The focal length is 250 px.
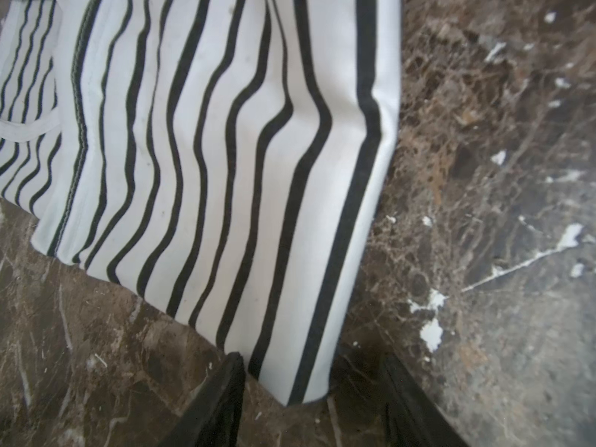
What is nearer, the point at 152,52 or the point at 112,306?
the point at 152,52

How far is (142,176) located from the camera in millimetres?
143

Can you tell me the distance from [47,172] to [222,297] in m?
0.16

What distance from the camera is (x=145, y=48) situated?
132 mm

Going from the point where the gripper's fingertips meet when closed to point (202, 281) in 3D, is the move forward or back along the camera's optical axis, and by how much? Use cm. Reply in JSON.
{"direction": "forward", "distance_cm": 3.2}

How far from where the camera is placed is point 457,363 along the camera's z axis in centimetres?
9.0

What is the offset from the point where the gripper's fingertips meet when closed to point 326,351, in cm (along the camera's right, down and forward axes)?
(0.7, -0.2, 0.6)

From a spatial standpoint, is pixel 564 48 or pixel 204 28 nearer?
pixel 564 48

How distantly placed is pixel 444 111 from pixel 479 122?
1.3 cm

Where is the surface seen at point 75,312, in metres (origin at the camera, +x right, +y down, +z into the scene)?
(-0.142, 0.054, 0.168)

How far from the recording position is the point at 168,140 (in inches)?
5.28

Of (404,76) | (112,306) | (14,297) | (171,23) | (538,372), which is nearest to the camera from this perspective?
(538,372)

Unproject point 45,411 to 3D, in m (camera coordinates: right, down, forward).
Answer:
(-0.163, 0.114, 0.171)

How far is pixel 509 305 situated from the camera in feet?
0.28

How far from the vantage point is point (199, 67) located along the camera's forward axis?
0.12 meters

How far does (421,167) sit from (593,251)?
6.1 centimetres

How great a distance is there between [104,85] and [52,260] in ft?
0.40

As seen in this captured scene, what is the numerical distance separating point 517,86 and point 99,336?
0.24 m

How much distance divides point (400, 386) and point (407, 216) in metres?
0.06

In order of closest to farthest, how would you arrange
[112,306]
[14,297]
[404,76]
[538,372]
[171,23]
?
[538,372] < [404,76] < [171,23] < [112,306] < [14,297]

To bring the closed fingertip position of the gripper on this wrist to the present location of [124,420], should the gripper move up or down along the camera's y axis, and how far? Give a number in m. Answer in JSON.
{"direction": "down", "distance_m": 0.054}

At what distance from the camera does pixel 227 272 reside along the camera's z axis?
12.0 centimetres

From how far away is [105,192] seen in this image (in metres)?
0.15

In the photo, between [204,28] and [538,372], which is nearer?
[538,372]

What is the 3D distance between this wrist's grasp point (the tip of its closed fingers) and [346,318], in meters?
0.02

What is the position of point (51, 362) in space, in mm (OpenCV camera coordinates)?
(-161, 85, 173)

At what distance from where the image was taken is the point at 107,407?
0.497ft
